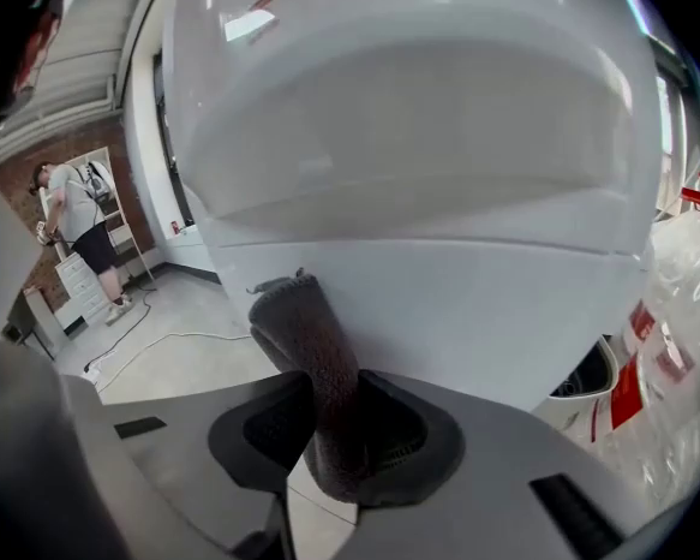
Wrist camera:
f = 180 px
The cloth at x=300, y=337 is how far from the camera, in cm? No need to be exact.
9 cm or so.
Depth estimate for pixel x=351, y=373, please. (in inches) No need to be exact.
Roughly 4 in from the viewpoint.
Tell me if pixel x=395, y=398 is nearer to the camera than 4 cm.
No.
